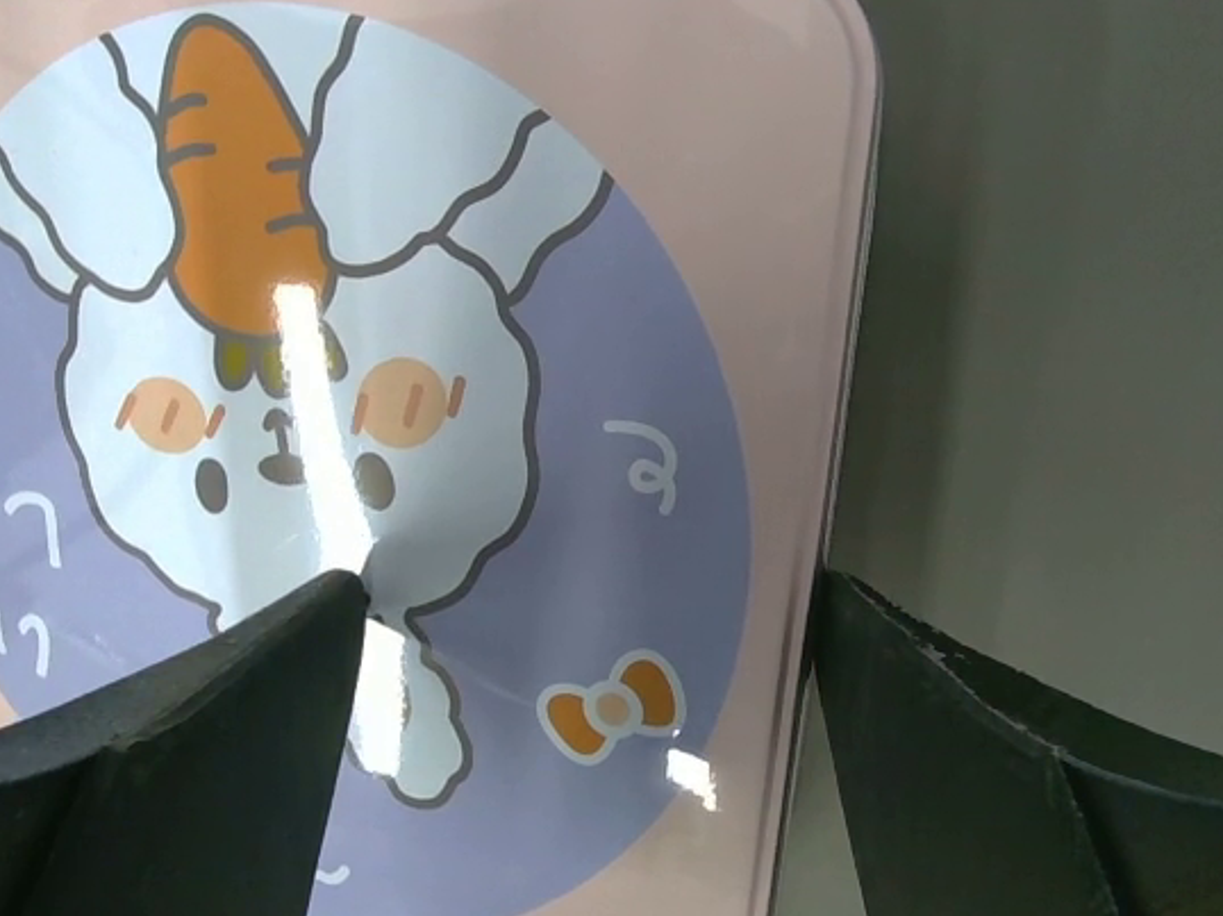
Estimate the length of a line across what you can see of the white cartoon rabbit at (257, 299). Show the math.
True size ≈ 10.0 cm
Edge pixels: (186, 593), (328, 13)
Size in the image = √((328 - 186)² + (593 - 13)²) = 597 px
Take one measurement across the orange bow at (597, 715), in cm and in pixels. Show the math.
True size ≈ 2.3 cm
Edge pixels: (549, 736), (679, 681)
Size in the image = √((679 - 549)² + (736 - 681)²) = 141 px
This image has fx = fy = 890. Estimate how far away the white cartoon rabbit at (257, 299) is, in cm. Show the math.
Depth = focal length × true size / size in the image = 890 × 10.0 / 597 = 14.9 cm
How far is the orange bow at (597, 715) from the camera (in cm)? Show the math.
Depth = focal length × true size / size in the image = 890 × 2.3 / 141 = 14.5 cm
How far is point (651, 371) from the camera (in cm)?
12.9
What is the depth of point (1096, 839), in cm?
6.5
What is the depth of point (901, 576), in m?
0.168
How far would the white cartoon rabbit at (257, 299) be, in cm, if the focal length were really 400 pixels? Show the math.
Depth = focal length × true size / size in the image = 400 × 10.0 / 597 = 6.7 cm
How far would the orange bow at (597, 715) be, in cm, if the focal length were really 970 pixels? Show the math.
Depth = focal length × true size / size in the image = 970 × 2.3 / 141 = 15.8 cm
